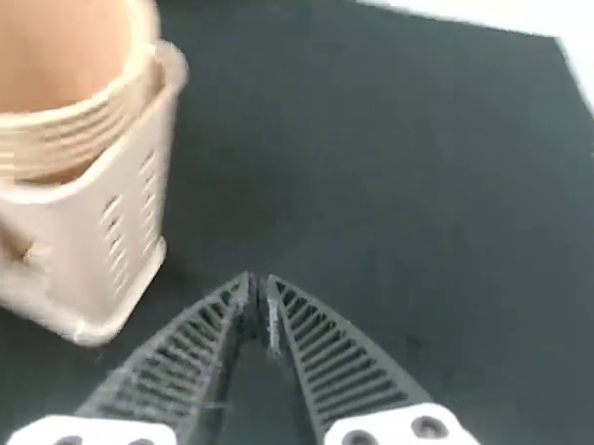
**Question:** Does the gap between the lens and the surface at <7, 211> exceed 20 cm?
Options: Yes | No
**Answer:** No

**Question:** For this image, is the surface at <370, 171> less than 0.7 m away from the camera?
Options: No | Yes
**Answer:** Yes

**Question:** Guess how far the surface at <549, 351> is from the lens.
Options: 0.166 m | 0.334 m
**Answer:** 0.334 m

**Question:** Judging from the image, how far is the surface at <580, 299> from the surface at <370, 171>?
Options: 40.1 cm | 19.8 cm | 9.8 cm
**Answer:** 19.8 cm

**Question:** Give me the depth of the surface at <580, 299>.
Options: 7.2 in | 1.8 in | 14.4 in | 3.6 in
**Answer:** 14.4 in

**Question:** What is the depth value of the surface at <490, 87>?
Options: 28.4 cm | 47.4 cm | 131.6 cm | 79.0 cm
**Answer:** 47.4 cm

